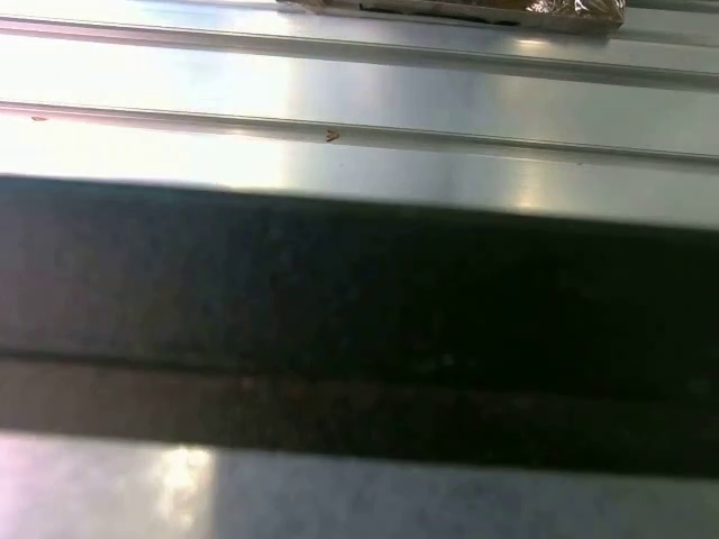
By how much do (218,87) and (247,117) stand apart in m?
0.020

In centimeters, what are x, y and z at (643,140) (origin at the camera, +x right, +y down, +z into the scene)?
(13.5, -6.3, 20.7)

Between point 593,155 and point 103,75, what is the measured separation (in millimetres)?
230

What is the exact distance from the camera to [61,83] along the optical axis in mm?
201

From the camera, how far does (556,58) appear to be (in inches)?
8.20

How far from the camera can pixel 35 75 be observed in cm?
20.1

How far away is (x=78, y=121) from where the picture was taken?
202 mm

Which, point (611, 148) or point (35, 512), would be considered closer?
point (35, 512)

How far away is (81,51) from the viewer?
204 millimetres

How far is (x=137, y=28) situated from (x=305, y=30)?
0.254 feet

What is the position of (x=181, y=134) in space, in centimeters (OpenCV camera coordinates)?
(-8.0, -6.4, 20.2)

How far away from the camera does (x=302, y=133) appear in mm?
207

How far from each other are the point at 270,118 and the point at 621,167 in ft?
0.538

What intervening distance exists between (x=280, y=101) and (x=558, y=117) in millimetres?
130

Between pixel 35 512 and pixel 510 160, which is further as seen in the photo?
pixel 510 160

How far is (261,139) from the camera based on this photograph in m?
0.204

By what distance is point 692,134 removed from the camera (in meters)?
0.209

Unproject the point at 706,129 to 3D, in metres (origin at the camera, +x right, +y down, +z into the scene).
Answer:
(0.166, -0.069, 0.210)

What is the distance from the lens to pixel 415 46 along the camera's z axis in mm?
206

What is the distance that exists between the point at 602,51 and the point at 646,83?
2.6 cm
